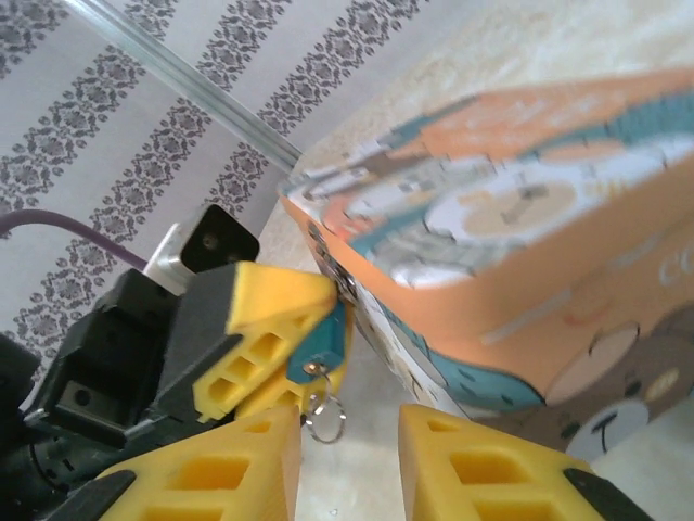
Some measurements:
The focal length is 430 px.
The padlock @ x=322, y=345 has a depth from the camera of 14.6 cm.
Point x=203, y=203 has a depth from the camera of 77.6 cm.
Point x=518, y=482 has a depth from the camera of 6.7 cm.
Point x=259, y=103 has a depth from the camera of 80.5 cm.
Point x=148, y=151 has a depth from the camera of 73.6 cm.
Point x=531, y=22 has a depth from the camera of 37.3 cm.
